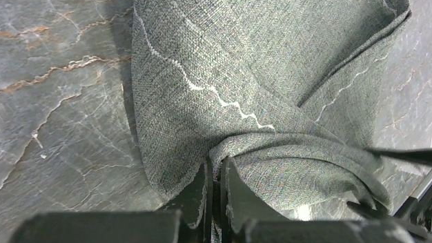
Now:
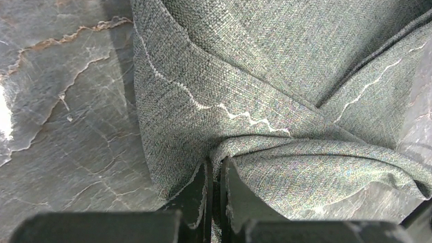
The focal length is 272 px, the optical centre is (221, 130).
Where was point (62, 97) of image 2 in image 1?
[35, 136]
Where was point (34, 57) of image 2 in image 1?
[5, 99]
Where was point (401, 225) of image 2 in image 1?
hidden
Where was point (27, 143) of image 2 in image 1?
[0, 183]
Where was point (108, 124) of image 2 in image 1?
[83, 158]
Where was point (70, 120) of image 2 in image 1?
[44, 157]
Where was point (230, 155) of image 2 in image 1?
moved
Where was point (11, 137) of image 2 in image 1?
out of view
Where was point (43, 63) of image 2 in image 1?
[14, 104]
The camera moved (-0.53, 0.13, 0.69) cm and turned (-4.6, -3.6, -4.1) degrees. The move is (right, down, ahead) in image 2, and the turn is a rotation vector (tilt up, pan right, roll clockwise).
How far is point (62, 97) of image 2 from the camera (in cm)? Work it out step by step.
Same point in image 1: (35, 136)
Lens distortion: small
Corrected for the turn = (35, 136) rotated by (4.6, 3.6, 4.1) degrees = (59, 102)
Shift in y = 102 - 97 = 5 px, too small to triangulate
Depth ~ 11.1 cm
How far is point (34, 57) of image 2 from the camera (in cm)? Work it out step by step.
Same point in image 1: (5, 99)
Lens distortion: small
Corrected for the turn = (5, 99) rotated by (4.6, 3.6, 4.1) degrees = (32, 64)
Shift in y = 64 - 57 = 7 px, too small to triangulate
Depth ~ 10.3 cm
